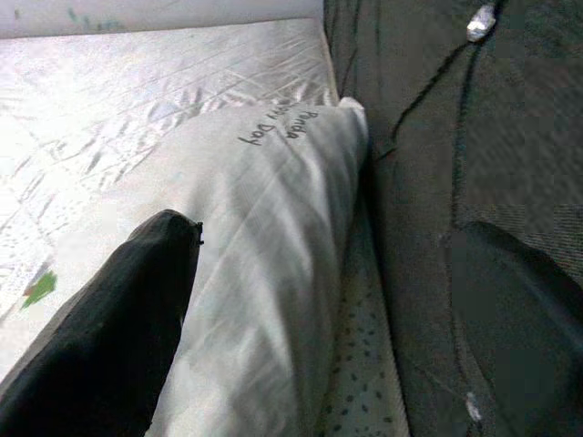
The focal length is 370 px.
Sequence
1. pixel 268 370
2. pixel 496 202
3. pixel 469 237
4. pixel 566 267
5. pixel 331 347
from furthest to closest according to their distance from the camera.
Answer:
1. pixel 331 347
2. pixel 268 370
3. pixel 496 202
4. pixel 566 267
5. pixel 469 237

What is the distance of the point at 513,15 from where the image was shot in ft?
0.499

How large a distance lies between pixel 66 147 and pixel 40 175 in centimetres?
9.0

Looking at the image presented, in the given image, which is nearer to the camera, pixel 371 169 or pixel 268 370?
pixel 268 370

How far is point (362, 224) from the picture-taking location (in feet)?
1.709

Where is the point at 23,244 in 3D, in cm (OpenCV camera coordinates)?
(-41.1, 4.3, 56.6)

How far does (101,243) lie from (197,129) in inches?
8.23

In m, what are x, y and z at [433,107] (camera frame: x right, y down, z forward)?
(0.093, -0.071, 0.244)

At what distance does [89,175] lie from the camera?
679 millimetres

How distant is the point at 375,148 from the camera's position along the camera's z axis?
0.458m

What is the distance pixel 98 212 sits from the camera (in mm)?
388

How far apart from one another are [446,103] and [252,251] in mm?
183

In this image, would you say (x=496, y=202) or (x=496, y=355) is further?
(x=496, y=202)

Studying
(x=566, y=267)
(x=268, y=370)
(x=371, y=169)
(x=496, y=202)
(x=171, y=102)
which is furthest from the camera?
(x=171, y=102)

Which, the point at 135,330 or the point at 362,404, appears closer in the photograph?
the point at 135,330

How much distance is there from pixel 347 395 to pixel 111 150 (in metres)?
0.627

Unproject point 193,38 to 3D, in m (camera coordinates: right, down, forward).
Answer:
(-0.297, -0.533, 1.112)

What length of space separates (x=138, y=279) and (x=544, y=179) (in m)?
0.142

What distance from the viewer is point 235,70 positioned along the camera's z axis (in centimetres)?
93.6

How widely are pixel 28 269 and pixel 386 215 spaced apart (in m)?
0.504

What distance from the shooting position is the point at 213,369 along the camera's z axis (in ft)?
0.791

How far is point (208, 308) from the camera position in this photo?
270 mm

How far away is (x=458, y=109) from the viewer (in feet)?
0.677
